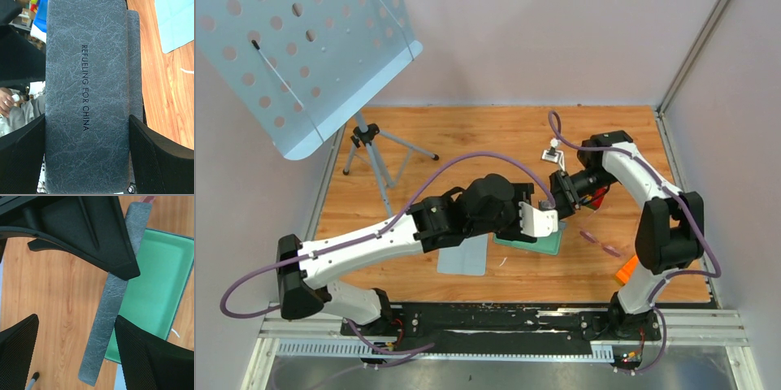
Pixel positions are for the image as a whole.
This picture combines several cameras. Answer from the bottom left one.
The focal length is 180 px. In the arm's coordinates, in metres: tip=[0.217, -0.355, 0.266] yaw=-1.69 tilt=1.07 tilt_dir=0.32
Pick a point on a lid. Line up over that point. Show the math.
Lid: pixel (107, 301)
Spot straight below the gripper: (153, 309)
Offset right in the image: about 0.027 m (as if seen from straight overhead; perspective puts the point's pixel left of the landing spot)
Offset up in the image: about 0.013 m
Image right, in the arm's axes = (cos(yaw), sin(yaw)) = (cos(-1.69), sin(-1.69)) = (-0.119, -0.993)
Image up, in the arm's axes = (-sin(yaw), cos(yaw)) = (0.993, -0.119)
Move = offset right * image right + offset up * image up = 0.027 * (-0.119, -0.993) + 0.013 * (0.993, -0.119) = (0.010, -0.028) m
Target = tip + move = (0.217, -0.355) + (0.010, -0.028) = (0.227, -0.383) m
Distance to move = sqrt(0.010^2 + (-0.028)^2) = 0.030 m
Lined up already (within 0.02 m)? 0.030 >= 0.02, so no
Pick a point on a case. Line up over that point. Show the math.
Case: pixel (152, 285)
Spot straight below the gripper: (153, 309)
Offset right in the image: about 0.035 m
Offset up in the image: about 0.033 m
Image right, in the arm's axes = (cos(yaw), sin(yaw)) = (cos(-1.69), sin(-1.69)) = (-0.119, -0.993)
Image up, in the arm's axes = (-sin(yaw), cos(yaw)) = (0.993, -0.119)
Move = offset right * image right + offset up * image up = 0.035 * (-0.119, -0.993) + 0.033 * (0.993, -0.119) = (0.029, -0.039) m
Target = tip + move = (0.217, -0.355) + (0.029, -0.039) = (0.246, -0.394) m
Distance to move = sqrt(0.029^2 + (-0.039)^2) = 0.049 m
Lined up already (within 0.02 m)? 0.049 >= 0.02, so no
